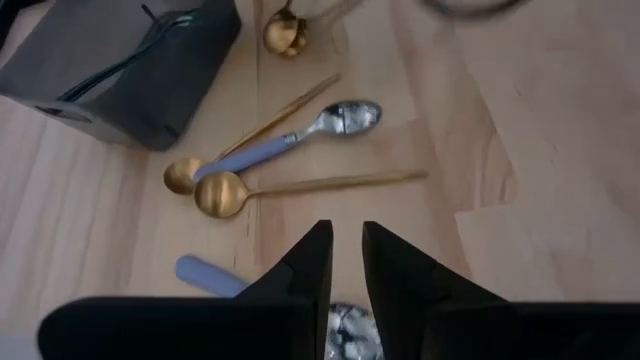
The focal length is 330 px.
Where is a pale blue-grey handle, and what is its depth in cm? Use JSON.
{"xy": [243, 159], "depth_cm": 25.8}
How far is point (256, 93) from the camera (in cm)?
29.7
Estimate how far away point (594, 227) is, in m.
0.19
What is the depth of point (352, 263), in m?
0.21
